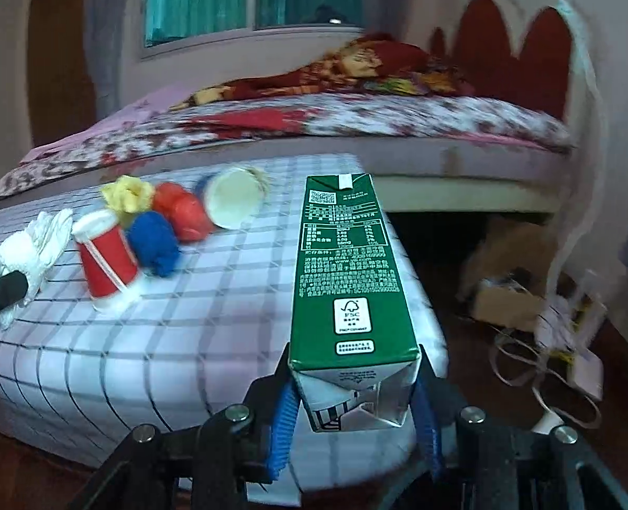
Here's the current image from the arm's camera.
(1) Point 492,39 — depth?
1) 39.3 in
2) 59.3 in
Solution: 1)
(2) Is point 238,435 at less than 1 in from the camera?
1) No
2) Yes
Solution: 1)
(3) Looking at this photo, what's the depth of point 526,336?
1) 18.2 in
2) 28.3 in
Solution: 2)
